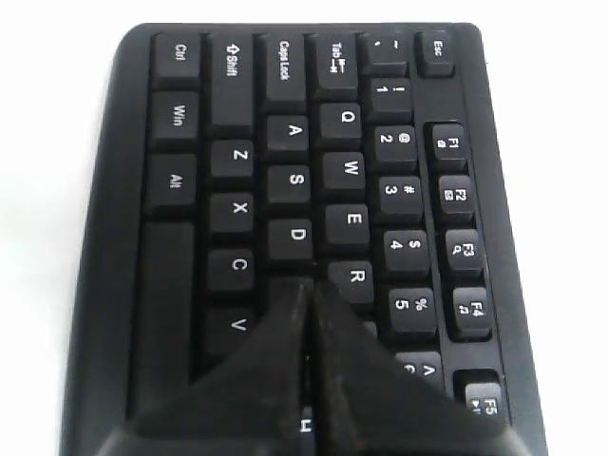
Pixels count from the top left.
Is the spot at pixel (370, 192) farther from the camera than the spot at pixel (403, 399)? yes
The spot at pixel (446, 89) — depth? 17.4 centimeters
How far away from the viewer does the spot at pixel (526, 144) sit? 19.3 centimeters
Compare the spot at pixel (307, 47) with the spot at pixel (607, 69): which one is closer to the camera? the spot at pixel (307, 47)
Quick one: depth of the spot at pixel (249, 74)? 16.8 centimeters
